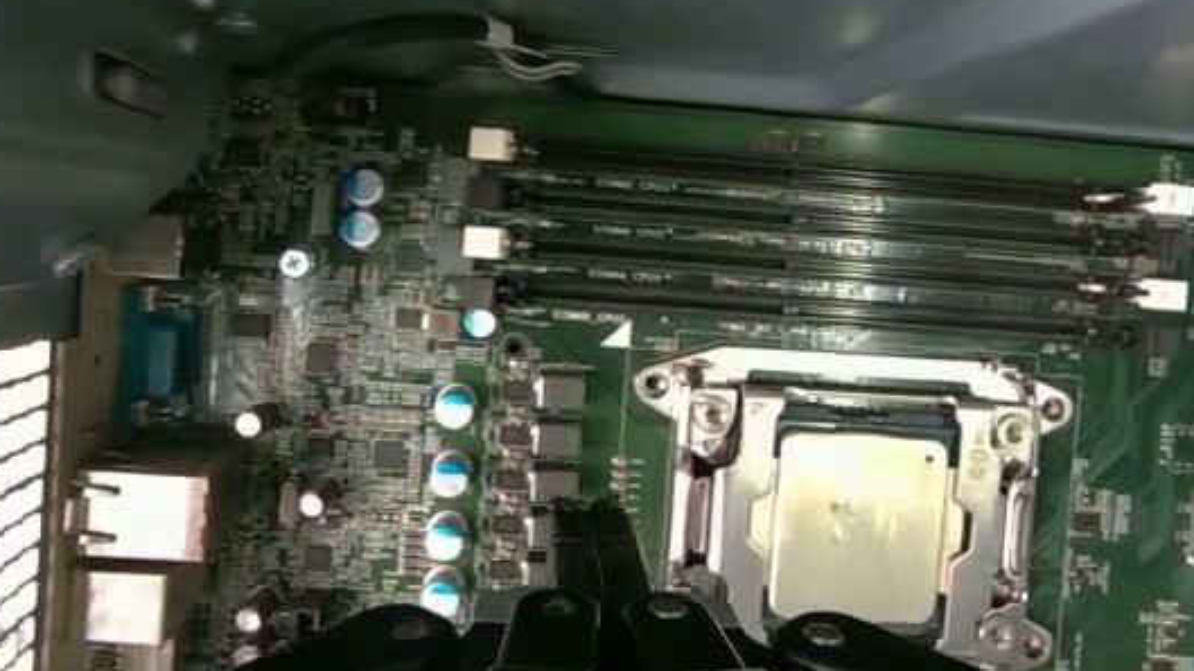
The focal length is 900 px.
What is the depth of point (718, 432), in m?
0.20
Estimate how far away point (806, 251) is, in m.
0.21
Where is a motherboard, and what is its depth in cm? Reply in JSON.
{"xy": [387, 360], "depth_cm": 20.4}
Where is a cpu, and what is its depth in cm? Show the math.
Position in the image: (858, 525)
Endpoints: (773, 521), (946, 532)
Span in the image = sqrt((946 - 773)**2 + (532 - 521)**2) = 173 px
Real span ~ 4.0 cm
Distance = focal length * real span / span in the image = 900 * 4.0 / 173 = 20.8 cm
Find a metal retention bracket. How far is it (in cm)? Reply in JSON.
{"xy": [691, 484], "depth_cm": 20.3}
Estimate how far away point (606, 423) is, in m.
0.21
